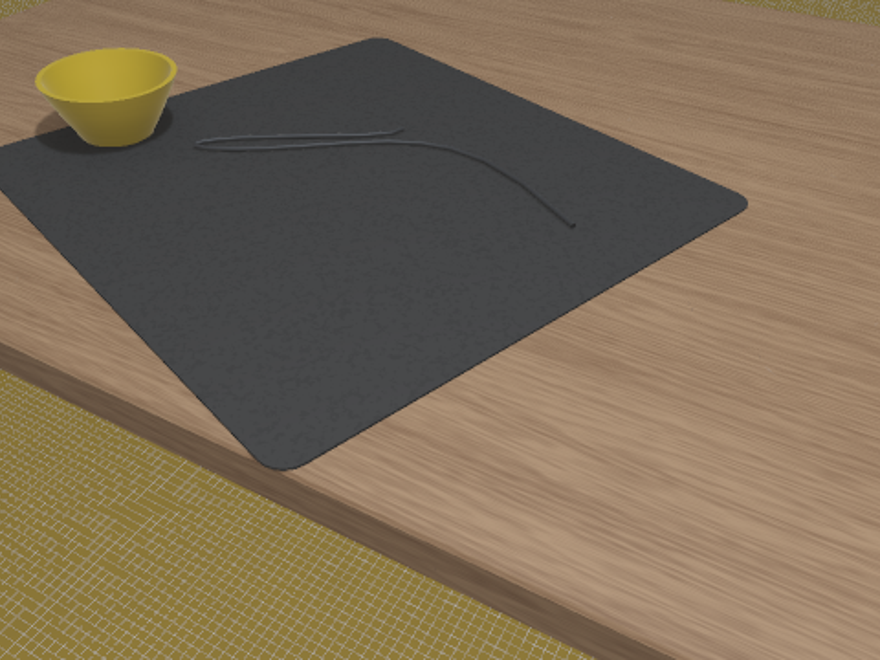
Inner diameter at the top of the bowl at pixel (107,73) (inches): 3.8
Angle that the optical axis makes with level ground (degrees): 39
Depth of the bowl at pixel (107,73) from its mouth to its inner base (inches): 1.7
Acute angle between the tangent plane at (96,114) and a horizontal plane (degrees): 64
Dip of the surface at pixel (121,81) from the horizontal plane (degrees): 62
